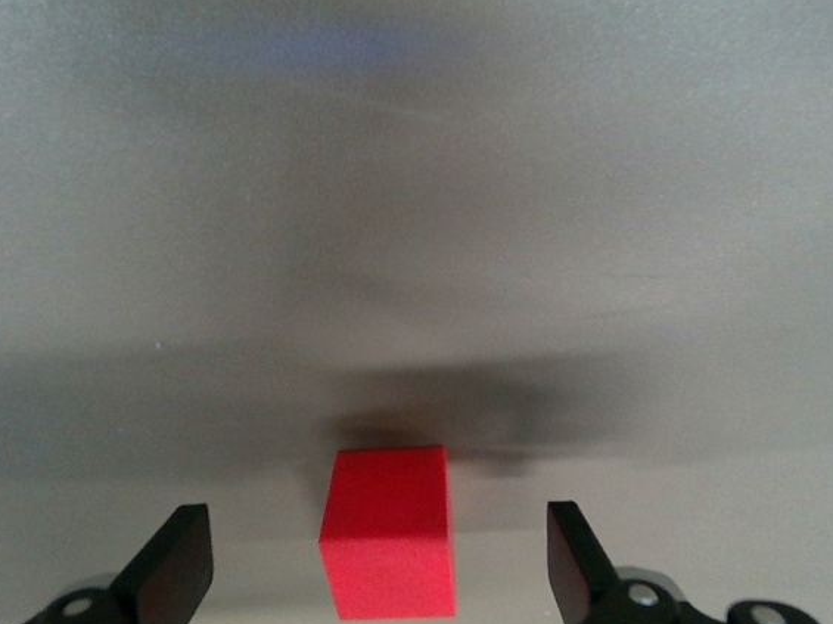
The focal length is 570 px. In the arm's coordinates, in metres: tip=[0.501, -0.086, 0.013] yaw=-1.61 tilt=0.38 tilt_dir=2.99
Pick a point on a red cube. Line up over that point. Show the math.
Red cube: pixel (387, 545)
Where the gripper would land: (379, 511)
Error right in the picture ≈ 0.003 m
Error up in the picture ≈ 0.002 m
Picture right, in the arm's axes = (cos(yaw), sin(yaw)) = (cos(-1.61), sin(-1.61)) = (-0.039, -0.999)
Picture up, in the arm's axes = (-sin(yaw), cos(yaw)) = (0.999, -0.039)
Move = error right × picture right + error up × picture up = 0.003 × (-0.039, -0.999) + 0.002 × (0.999, -0.039) = (0.002, -0.003) m
New position = tip + move = (0.501, -0.086) + (0.002, -0.003) = (0.503, -0.089) m
Length of the move = √(0.002² + (-0.003)²) = 0.004 m
Lined up already (within 0.02 m)? 0.004 < 0.02, so yes
